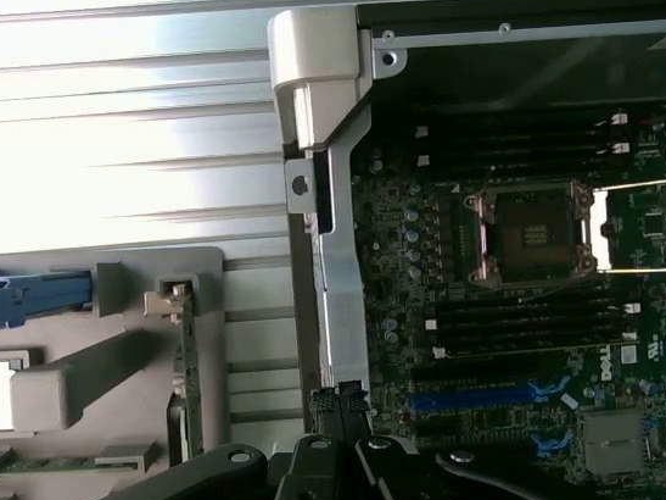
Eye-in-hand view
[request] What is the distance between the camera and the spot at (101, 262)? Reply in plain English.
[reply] Measured from the camera, the spot at (101, 262) is 12.8 in away.
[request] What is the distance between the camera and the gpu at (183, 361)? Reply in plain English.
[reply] Measured from the camera, the gpu at (183, 361) is 11.3 in away.
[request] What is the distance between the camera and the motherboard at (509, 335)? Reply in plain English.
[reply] Measured from the camera, the motherboard at (509, 335) is 14.0 in away.
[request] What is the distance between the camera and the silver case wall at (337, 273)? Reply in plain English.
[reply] Measured from the camera, the silver case wall at (337, 273) is 8.2 in away.
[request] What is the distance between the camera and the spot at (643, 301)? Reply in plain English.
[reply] Measured from the camera, the spot at (643, 301) is 14.4 in away.
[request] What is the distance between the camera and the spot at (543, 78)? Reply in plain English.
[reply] Measured from the camera, the spot at (543, 78) is 11.8 in away.
